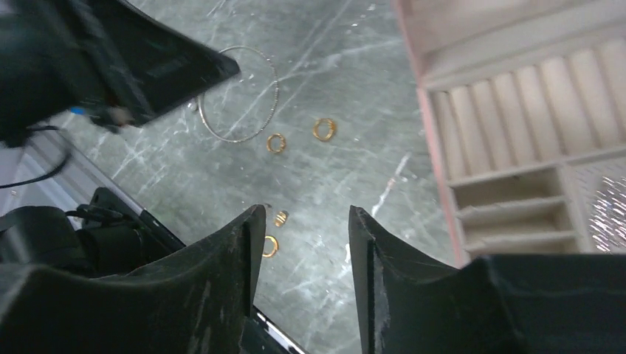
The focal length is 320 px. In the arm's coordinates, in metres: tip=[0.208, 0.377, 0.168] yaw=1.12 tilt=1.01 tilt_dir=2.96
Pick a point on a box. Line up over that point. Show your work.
Box: pixel (518, 60)
Going straight down, the gripper lands at: (380, 210)
Gap right in the picture ≈ 0.103 m
Gap up in the picture ≈ 0.092 m
Picture right, in the arm's axes = (cos(yaw), sin(yaw)) = (cos(1.12), sin(1.12)) = (0.436, 0.900)
Picture up, in the arm's axes = (-sin(yaw), cos(yaw)) = (-0.900, 0.436)
Move = gap right × picture right + gap up × picture up = 0.103 × (0.436, 0.900) + 0.092 × (-0.900, 0.436) = (-0.038, 0.133) m
Goal = tip + move = (0.208, 0.377) + (-0.038, 0.133) = (0.170, 0.510) m
Distance to move = √((-0.038)² + 0.133²) = 0.138 m
Already lined up (within 0.02 m)? 0.138 ≥ 0.02, so no
